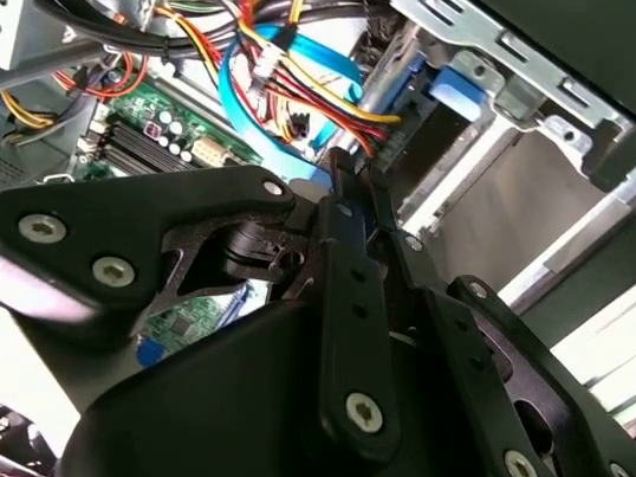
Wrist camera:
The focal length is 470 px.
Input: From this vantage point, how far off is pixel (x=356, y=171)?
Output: 0.156m.
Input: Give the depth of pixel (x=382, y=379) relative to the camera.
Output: 0.073m.
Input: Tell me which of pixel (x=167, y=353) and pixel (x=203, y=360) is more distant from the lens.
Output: Pixel (x=167, y=353).
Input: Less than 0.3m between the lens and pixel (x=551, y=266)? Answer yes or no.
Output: Yes.
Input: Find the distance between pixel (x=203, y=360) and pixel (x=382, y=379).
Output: 0.027m.
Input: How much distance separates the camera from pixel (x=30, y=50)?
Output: 0.223m.
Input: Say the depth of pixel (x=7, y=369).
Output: 0.072m.
